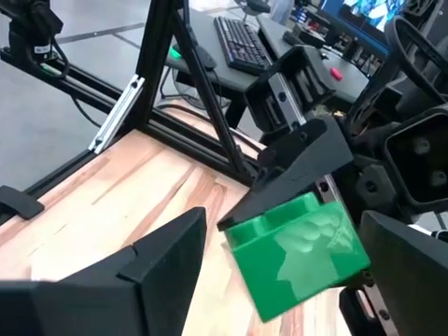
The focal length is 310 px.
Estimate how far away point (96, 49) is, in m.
2.517
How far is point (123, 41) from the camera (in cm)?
282.1
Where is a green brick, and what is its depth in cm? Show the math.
Pixel: (298, 252)
Endpoints: (243, 277), (353, 226)
Apparent span = sqrt((353 - 243)^2 + (277 - 226)^2) = 121 px
Actual span ≈ 3.1 cm
Depth = focal length * actual span / apparent span = 310 * 3.1 / 121 = 7.9 cm
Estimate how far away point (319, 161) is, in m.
0.154
